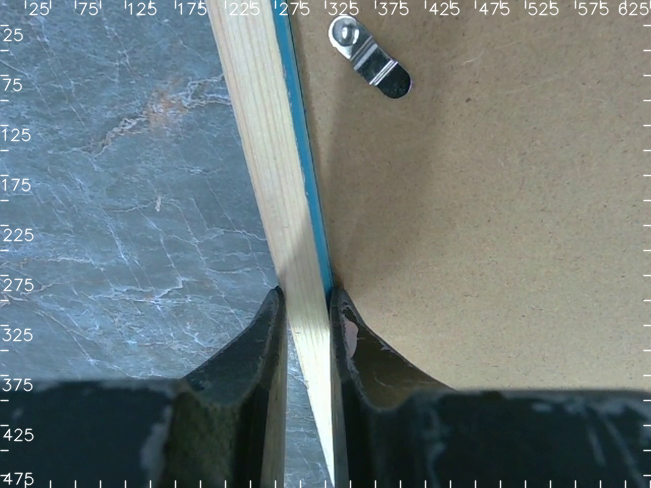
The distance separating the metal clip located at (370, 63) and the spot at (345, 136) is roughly two centimetres.
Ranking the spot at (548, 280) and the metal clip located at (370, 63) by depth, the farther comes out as the spot at (548, 280).
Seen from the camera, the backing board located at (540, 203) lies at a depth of twelve centimetres.
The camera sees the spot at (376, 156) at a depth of thirteen centimetres.
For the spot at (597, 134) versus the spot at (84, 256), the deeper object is the spot at (84, 256).
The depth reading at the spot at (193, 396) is four centimetres.
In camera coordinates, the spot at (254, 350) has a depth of nine centimetres.
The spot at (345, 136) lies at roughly twelve centimetres from the camera.
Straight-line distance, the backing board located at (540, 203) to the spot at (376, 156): five centimetres.
